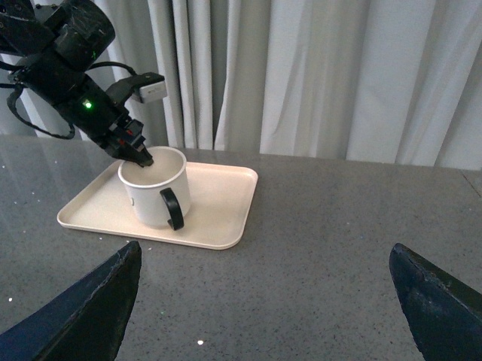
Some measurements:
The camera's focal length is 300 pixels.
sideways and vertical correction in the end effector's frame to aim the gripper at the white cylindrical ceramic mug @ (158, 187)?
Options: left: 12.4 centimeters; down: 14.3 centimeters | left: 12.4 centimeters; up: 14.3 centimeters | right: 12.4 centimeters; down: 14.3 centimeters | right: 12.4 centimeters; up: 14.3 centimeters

left: 12.4 centimeters; down: 14.3 centimeters

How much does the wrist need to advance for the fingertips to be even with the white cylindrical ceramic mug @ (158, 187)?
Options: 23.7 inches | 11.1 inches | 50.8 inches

11.1 inches

